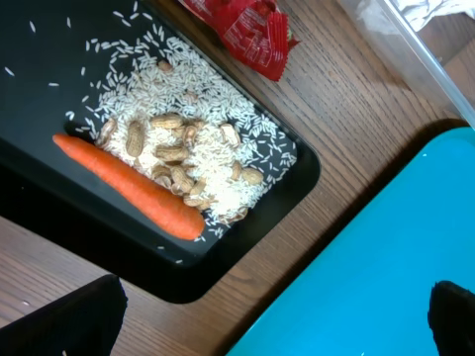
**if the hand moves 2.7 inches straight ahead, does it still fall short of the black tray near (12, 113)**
Yes

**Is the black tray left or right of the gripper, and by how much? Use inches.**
left 7.8

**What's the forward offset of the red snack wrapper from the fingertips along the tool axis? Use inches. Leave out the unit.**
6.4

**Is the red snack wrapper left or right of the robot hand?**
left

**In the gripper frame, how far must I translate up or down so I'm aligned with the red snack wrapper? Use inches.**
up 2.8

